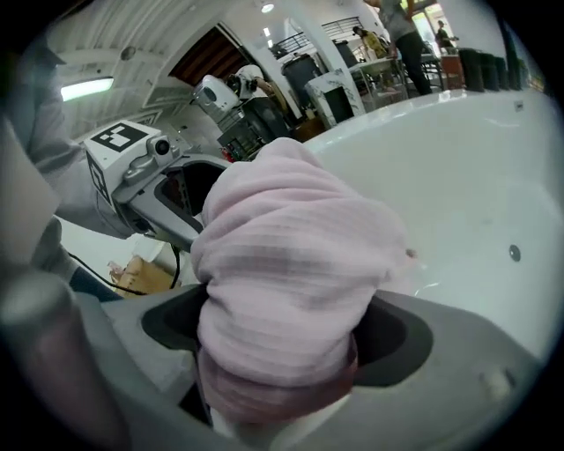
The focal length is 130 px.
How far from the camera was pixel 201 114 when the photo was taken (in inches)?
132.65

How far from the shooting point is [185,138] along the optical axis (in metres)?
2.94

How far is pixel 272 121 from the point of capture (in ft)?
4.17

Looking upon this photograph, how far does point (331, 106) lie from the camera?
1286 mm

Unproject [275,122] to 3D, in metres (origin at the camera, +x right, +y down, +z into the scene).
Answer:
(-0.039, -1.110, 1.286)

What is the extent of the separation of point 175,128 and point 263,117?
339.9cm

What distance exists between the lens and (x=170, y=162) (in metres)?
0.13

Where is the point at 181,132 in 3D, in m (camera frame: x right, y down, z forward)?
(-2.762, -2.541, 2.839)

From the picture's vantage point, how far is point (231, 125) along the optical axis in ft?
6.71

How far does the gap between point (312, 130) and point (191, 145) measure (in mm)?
3326

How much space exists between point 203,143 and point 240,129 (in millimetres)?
2989

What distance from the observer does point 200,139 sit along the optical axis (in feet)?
11.31

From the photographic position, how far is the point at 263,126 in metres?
1.32

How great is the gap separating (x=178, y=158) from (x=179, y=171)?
2.2 centimetres

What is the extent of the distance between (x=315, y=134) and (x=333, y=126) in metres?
0.53

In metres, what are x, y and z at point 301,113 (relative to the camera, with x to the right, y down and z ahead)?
(0.398, -1.894, 1.918)

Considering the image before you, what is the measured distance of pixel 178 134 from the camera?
275.6 centimetres
